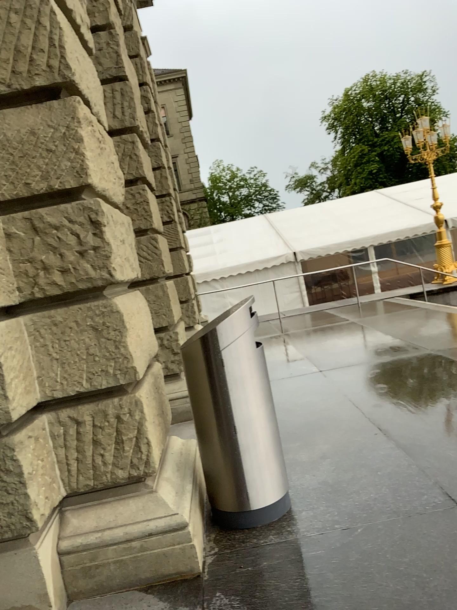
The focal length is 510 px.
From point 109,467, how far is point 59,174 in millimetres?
1501

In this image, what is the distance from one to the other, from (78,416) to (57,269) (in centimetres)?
76

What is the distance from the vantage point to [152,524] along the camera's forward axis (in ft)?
8.36

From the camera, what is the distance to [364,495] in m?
2.98

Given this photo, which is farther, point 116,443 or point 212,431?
point 212,431

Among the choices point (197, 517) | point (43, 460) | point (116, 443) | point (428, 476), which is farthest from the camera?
point (428, 476)

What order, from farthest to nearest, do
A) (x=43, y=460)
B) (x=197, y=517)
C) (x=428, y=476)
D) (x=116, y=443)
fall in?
(x=428, y=476) > (x=197, y=517) > (x=116, y=443) > (x=43, y=460)

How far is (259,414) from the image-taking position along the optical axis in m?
2.96

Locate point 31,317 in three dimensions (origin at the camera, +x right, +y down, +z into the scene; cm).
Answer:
(-100, 7, 256)

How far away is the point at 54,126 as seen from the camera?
2.51m

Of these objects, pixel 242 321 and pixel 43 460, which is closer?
pixel 43 460

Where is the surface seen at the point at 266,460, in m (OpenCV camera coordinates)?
(0.22, 0.91, 2.97)

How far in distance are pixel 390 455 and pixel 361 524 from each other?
89cm

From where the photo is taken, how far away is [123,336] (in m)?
2.62

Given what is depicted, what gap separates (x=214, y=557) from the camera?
8.71 feet

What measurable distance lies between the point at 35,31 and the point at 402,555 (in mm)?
3042

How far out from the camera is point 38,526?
2.37 m

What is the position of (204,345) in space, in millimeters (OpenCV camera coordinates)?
(-138, 236, 2850)

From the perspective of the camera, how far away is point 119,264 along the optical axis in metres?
2.67

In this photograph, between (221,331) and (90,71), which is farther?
(90,71)

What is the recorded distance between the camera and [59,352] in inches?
102

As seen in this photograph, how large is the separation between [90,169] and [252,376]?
4.70 feet

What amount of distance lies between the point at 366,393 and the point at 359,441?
116 centimetres
